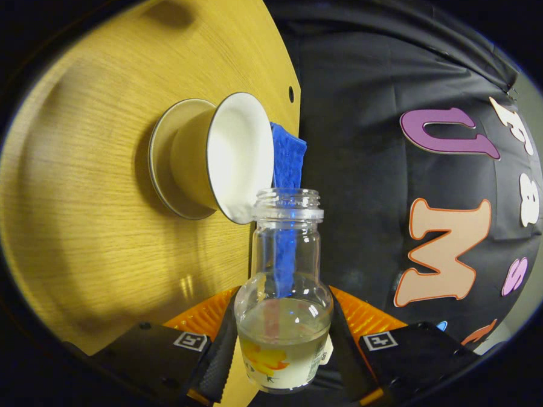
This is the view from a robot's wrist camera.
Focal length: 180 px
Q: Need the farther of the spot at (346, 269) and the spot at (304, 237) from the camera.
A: spot at (346, 269)
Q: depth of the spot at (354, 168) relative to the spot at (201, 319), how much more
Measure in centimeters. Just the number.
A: 42.1
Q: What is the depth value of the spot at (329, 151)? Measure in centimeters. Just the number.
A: 55.0
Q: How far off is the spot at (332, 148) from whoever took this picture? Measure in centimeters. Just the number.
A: 54.8
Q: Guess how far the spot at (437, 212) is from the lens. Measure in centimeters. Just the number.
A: 35.6
